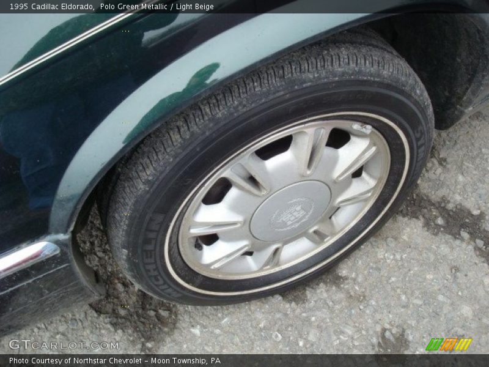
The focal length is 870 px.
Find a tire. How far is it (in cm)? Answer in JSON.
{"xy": [239, 130], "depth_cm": 139.7}
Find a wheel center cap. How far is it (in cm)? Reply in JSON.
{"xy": [290, 211], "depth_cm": 163.1}
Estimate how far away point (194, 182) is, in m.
1.441
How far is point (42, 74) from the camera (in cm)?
125.0
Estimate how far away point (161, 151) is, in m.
1.392
